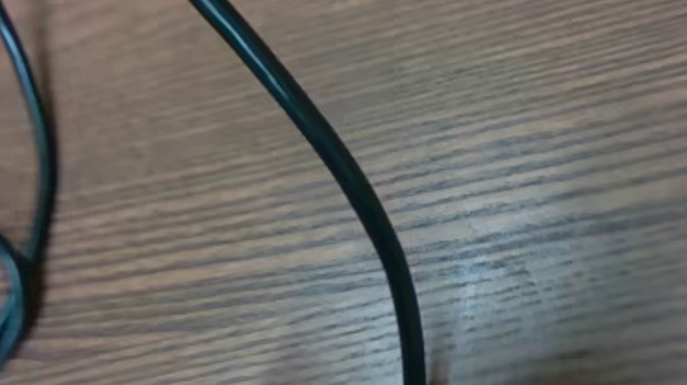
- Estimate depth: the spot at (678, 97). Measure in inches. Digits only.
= 6.2
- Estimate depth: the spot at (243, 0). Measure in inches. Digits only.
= 8.0
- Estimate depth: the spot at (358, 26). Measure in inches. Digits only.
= 7.4
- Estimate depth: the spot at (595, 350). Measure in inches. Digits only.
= 5.7
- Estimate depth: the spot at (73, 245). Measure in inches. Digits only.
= 7.5
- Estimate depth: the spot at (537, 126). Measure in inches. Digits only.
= 6.5
